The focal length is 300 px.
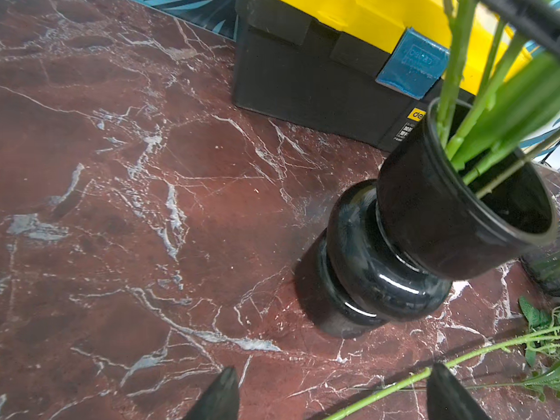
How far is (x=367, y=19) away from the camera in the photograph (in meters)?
0.257

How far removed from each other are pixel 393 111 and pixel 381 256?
229 mm

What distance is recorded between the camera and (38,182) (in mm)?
255

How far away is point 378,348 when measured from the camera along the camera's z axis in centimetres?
26.8

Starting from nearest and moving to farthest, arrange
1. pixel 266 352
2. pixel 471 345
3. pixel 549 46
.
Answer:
pixel 549 46
pixel 266 352
pixel 471 345

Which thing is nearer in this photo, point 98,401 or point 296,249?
point 98,401

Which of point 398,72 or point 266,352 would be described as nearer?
point 266,352

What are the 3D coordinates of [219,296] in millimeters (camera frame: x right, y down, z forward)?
(-45, 64, 250)

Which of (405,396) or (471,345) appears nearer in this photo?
(405,396)

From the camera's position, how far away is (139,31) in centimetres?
37.2

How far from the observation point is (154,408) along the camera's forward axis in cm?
20.5

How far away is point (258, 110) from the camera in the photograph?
36.1 centimetres

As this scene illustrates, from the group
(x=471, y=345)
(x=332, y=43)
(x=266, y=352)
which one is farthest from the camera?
(x=471, y=345)

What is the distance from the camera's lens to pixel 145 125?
1.020 feet

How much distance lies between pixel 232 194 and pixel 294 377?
16.1 centimetres

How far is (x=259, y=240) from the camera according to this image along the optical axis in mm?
287

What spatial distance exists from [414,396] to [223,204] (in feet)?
0.786

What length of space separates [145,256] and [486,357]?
354 mm

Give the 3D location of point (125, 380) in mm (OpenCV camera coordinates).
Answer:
(-93, 99, 209)

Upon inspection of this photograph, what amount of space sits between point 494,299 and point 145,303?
1.282 ft

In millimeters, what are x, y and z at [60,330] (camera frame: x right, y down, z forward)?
(-131, 69, 213)

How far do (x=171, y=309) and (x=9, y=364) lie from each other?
83mm

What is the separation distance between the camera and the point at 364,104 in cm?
34.4
